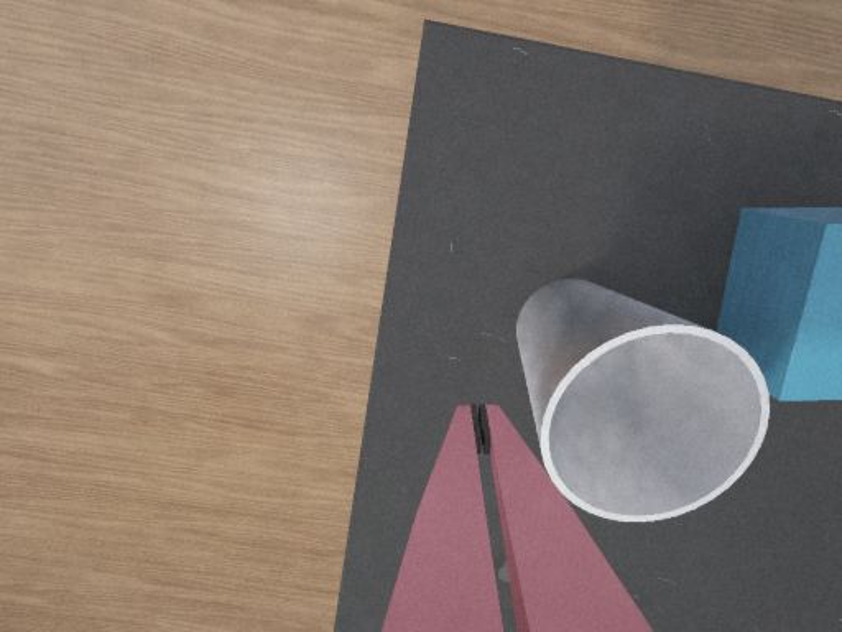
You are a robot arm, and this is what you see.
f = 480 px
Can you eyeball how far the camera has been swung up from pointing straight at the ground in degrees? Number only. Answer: 19
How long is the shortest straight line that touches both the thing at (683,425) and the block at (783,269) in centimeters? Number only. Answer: 5.4
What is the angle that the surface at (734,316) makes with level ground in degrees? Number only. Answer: 90
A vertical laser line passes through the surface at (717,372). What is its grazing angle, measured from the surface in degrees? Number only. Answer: 7
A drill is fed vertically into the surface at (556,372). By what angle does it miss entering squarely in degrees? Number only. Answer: 84
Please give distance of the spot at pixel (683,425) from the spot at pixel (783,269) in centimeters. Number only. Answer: 9.5
